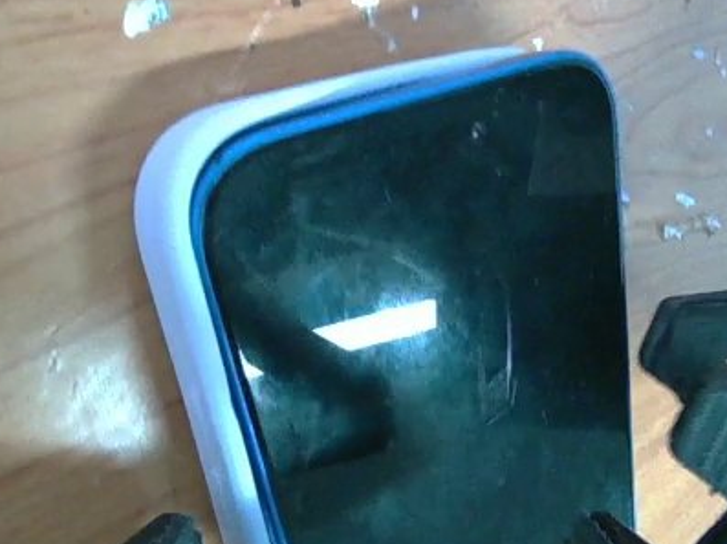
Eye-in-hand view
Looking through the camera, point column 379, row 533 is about 10.2 centimetres away.
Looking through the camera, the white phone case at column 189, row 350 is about 8.4 centimetres away.
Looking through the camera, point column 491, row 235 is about 10.5 centimetres away.
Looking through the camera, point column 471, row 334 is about 10.6 centimetres away.
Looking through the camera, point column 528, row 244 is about 10.9 centimetres away.
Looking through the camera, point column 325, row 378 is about 9.2 centimetres away.
